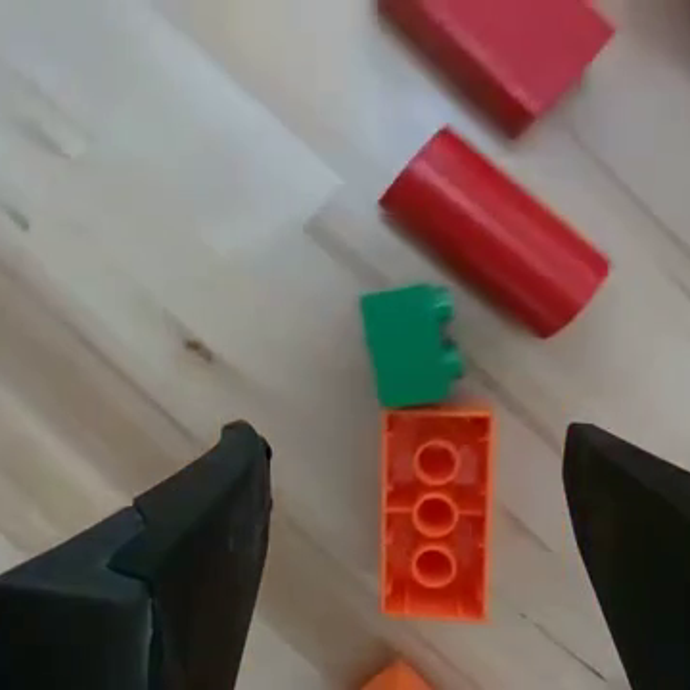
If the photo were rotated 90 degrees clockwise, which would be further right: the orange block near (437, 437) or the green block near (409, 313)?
the green block

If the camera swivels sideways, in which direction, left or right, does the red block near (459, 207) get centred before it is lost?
right

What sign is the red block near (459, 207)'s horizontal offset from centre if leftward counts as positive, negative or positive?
negative

